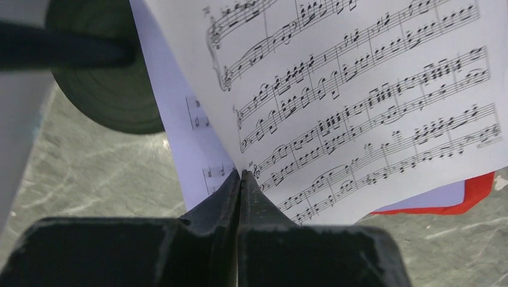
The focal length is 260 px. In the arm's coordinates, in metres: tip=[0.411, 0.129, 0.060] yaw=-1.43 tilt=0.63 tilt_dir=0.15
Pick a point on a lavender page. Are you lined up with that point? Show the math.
Lavender page: pixel (191, 143)
Spot straight below the gripper: (244, 165)
Offset right in the picture ≈ -0.038 m
Offset up in the picture ≈ 0.008 m
Picture right, in the arm's axes = (cos(yaw), sin(yaw)) = (cos(-1.43), sin(-1.43)) = (0.140, -0.990)
Picture up, in the arm's axes = (-sin(yaw), cos(yaw)) = (0.990, 0.140)
Move = offset right × picture right + offset up × picture up = -0.038 × (0.140, -0.990) + 0.008 × (0.990, 0.140) = (0.003, 0.039) m
Target = tip + move = (0.411, 0.129) + (0.003, 0.039) = (0.414, 0.168) m
Length of the move = √(0.003² + 0.039²) = 0.039 m
Lined up (within 0.02 m)? 0.039 ≥ 0.02, so no
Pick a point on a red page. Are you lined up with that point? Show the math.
Red page: pixel (474, 201)
Spot straight below the gripper: (244, 165)
Offset right in the picture ≈ 0.177 m
Offset up in the picture ≈ -0.035 m
Picture right, in the arm's axes = (cos(yaw), sin(yaw)) = (cos(-1.43), sin(-1.43)) = (0.140, -0.990)
Picture up, in the arm's axes = (-sin(yaw), cos(yaw)) = (0.990, 0.140)
Move = offset right × picture right + offset up × picture up = 0.177 × (0.140, -0.990) + (-0.035) × (0.990, 0.140) = (-0.010, -0.180) m
Target = tip + move = (0.411, 0.129) + (-0.010, -0.180) = (0.401, -0.051) m
Length of the move = √((-0.010)² + (-0.180)²) = 0.180 m
Lined up (within 0.02 m)? 0.180 ≥ 0.02, so no
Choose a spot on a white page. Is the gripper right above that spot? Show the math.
White page: pixel (359, 89)
Spot straight below the gripper: (244, 165)
Offset right in the picture ≈ 0.075 m
Offset up in the picture ≈ 0.048 m
Picture right, in the arm's axes = (cos(yaw), sin(yaw)) = (cos(-1.43), sin(-1.43)) = (0.140, -0.990)
Picture up, in the arm's axes = (-sin(yaw), cos(yaw)) = (0.990, 0.140)
Move = offset right × picture right + offset up × picture up = 0.075 × (0.140, -0.990) + 0.048 × (0.990, 0.140) = (0.058, -0.068) m
Target = tip + move = (0.411, 0.129) + (0.058, -0.068) = (0.469, 0.061) m
Length of the move = √(0.058² + (-0.068)²) = 0.089 m
Lined up (within 0.02 m)? 0.089 ≥ 0.02, so no
